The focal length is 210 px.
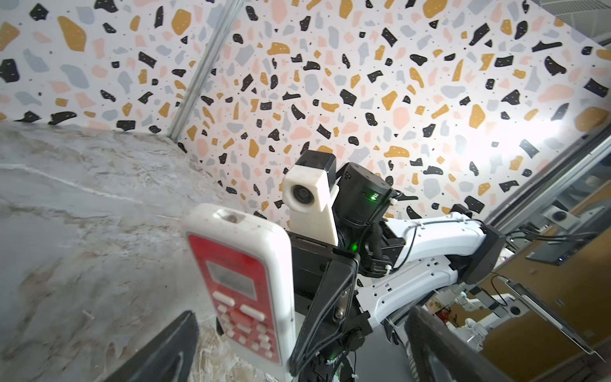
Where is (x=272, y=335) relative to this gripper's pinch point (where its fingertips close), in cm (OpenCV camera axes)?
(-1.5, 1.8, 2.5)

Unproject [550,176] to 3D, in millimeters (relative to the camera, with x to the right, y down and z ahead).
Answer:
(685, -64, 591)

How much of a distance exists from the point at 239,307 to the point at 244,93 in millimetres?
762

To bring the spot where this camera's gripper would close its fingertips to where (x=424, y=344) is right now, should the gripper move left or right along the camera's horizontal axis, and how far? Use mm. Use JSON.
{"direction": "right", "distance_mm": 48}

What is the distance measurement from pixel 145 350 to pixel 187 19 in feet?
2.60

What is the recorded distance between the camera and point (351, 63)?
67.1 cm

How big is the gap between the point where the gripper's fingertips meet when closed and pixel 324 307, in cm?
7.0

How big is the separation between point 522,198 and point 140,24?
3.630 feet

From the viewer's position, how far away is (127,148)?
578 mm

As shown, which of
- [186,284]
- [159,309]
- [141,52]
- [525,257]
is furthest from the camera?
[525,257]

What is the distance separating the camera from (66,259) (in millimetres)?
314

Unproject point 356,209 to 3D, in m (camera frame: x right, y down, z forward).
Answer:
(0.065, 0.010, 0.253)

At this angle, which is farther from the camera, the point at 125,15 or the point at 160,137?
the point at 160,137

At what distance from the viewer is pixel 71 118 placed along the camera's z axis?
524 mm

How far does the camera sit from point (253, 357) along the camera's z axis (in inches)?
5.79

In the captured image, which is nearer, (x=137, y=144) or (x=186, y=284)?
(x=186, y=284)

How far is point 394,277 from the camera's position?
442mm

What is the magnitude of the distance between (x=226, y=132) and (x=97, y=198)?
44.8 cm

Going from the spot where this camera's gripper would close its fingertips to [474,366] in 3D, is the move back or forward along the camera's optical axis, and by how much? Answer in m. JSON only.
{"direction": "back", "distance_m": 0.032}

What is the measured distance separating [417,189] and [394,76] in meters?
0.34

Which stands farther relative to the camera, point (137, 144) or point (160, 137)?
point (160, 137)

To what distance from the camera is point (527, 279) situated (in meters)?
0.65

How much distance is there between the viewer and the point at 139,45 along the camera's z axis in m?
0.55

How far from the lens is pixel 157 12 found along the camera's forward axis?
53.4 centimetres

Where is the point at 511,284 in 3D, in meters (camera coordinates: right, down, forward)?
(0.644, 0.239, 0.657)

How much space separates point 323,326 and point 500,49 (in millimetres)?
841

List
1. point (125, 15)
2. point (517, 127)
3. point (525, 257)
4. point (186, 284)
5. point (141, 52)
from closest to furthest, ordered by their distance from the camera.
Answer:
1. point (186, 284)
2. point (125, 15)
3. point (141, 52)
4. point (517, 127)
5. point (525, 257)
